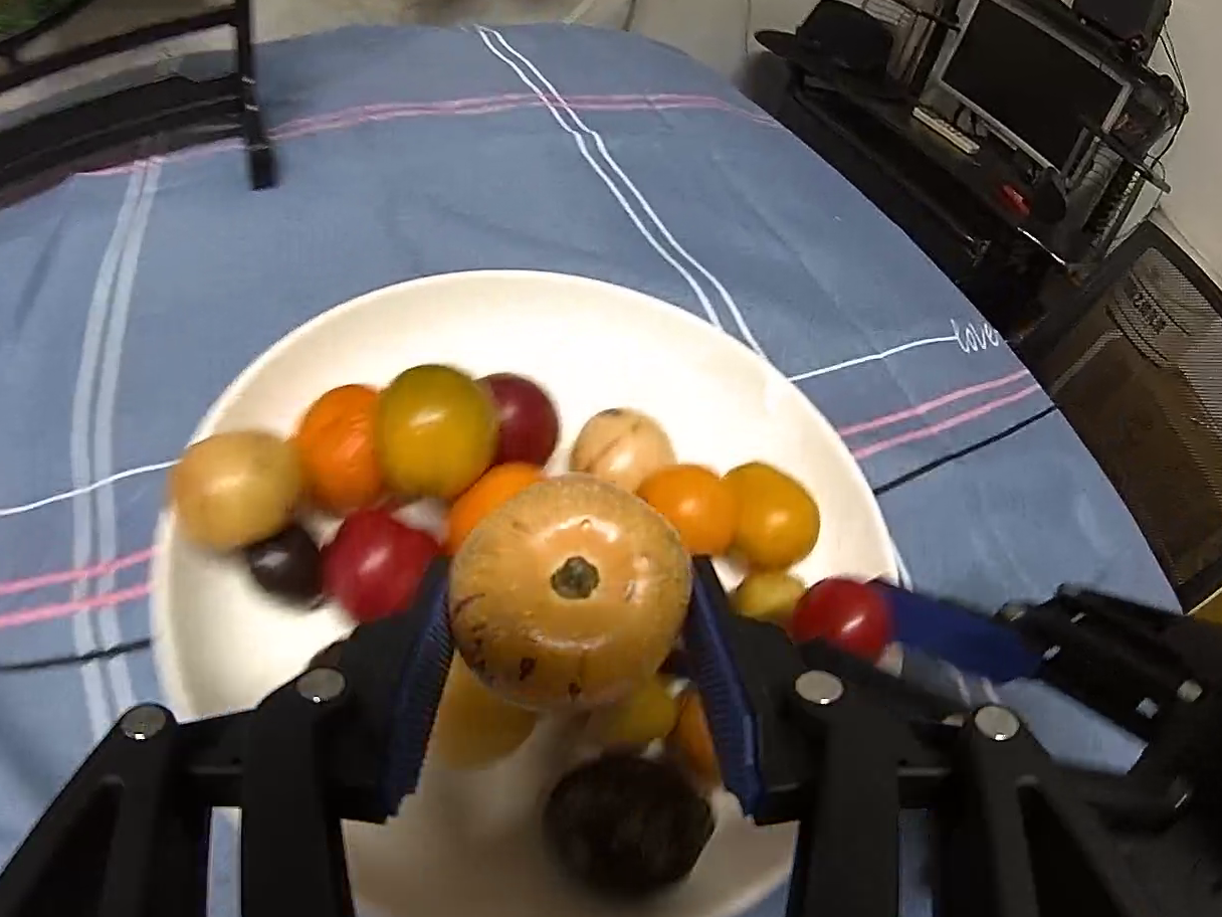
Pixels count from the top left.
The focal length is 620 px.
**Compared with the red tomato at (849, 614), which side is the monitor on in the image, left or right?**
Right.

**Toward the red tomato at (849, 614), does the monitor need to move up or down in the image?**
Down.

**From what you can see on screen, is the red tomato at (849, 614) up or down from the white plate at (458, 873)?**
Up.

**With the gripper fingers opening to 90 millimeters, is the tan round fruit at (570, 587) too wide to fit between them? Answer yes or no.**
No.

